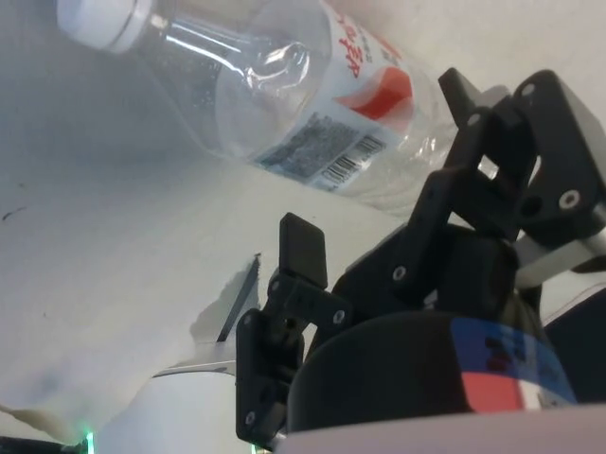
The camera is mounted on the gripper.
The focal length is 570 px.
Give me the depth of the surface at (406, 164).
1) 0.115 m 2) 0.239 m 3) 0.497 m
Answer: 2
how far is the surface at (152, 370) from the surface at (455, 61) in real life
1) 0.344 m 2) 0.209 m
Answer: 1
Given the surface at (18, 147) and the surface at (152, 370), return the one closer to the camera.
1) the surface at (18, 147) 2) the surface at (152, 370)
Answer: 1
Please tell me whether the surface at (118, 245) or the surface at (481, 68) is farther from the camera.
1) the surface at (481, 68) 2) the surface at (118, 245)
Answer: 2
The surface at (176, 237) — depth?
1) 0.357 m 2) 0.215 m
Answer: 1
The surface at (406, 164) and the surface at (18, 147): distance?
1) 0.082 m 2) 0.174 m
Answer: 2
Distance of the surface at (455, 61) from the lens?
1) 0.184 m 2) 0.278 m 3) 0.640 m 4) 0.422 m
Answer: 2
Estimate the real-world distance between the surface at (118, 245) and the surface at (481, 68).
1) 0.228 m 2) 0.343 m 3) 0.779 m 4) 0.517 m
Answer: 1
